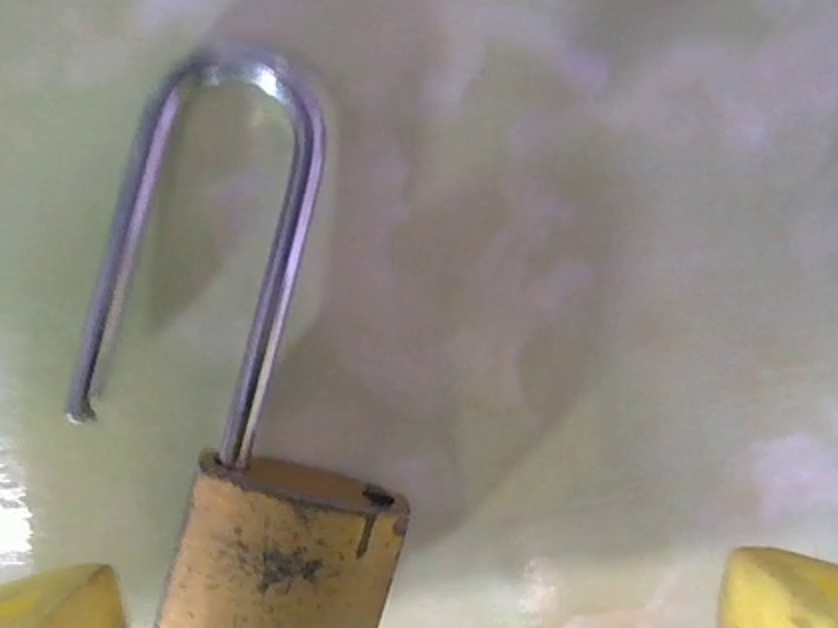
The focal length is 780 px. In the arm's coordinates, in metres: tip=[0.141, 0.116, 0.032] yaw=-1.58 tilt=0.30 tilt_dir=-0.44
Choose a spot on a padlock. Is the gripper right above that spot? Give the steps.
Padlock: at (285, 567)
Where the gripper would land: (406, 537)
Offset right in the picture ≈ -0.017 m
Offset up in the picture ≈ -0.002 m
Picture right, in the arm's axes = (cos(yaw), sin(yaw)) = (cos(-1.58), sin(-1.58)) = (-0.009, -1.000)
Picture up, in the arm's axes = (-sin(yaw), cos(yaw)) = (1.000, -0.009)
Move = offset right × picture right + offset up × picture up = -0.017 × (-0.009, -1.000) + (-0.002) × (1.000, -0.009) = (-0.002, 0.017) m
Target = tip + move = (0.141, 0.116) + (-0.002, 0.017) = (0.139, 0.133) m
Distance to move = √((-0.002)² + 0.017²) = 0.017 m
Lined up (within 0.02 m)? 0.017 < 0.02, so yes
